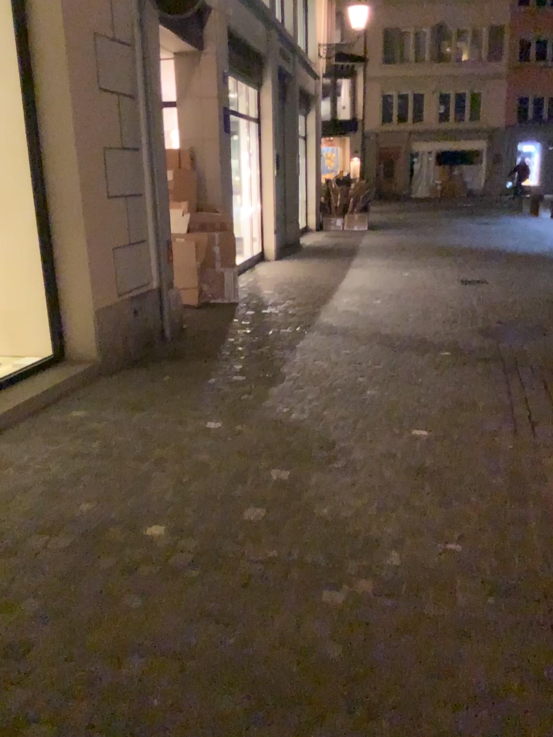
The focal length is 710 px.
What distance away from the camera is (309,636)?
221cm

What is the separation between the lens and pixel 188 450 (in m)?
3.71

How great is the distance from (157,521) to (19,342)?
2464mm

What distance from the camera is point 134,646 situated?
2.16m

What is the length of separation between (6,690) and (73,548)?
2.56 feet

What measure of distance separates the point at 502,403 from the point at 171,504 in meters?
2.36

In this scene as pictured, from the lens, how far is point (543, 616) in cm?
232

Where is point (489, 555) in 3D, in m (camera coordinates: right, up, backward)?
(0.81, -0.71, -2.68)

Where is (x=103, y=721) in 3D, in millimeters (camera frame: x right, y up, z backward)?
(-451, -922, -1853)

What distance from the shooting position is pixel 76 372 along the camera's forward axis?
4.94 metres

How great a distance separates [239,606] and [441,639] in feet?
2.18

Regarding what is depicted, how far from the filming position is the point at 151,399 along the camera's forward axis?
14.8ft

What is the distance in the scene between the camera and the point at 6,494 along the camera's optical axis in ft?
10.4

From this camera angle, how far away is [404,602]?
2384mm

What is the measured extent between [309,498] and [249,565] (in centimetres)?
62

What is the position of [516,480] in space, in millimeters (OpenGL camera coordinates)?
(1132, -532, -3341)

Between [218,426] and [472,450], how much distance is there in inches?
55.0

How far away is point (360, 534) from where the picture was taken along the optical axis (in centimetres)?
284
